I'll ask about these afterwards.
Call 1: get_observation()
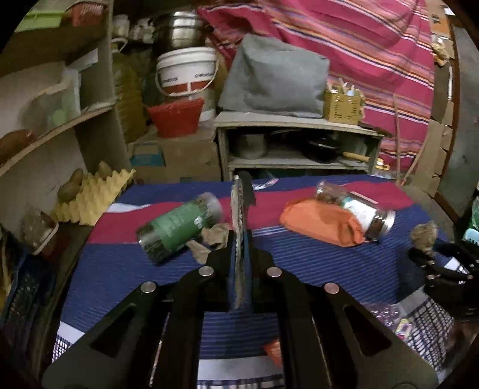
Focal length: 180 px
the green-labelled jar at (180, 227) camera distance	24 centimeters
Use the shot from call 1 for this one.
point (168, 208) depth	33 centimeters
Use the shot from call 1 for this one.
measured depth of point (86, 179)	56 centimeters
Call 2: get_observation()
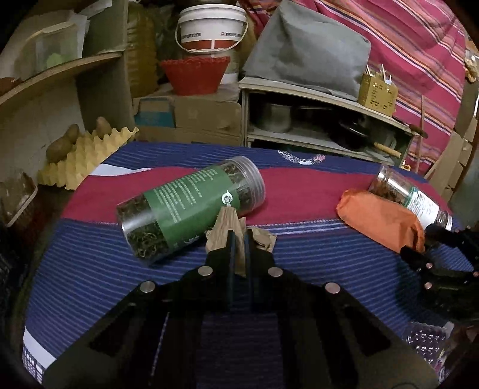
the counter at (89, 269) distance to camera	13 centimeters
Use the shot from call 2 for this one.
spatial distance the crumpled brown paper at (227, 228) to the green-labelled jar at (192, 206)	3 centimeters
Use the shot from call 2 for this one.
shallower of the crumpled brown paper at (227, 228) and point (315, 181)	the crumpled brown paper at (227, 228)
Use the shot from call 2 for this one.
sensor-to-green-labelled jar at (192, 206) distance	14 centimeters
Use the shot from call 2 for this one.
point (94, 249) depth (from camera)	14 centimeters
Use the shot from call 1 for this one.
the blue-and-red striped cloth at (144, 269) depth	23 centimeters
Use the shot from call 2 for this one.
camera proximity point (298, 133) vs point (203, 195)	point (203, 195)
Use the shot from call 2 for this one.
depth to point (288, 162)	26 centimeters
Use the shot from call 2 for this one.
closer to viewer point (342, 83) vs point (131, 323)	point (131, 323)
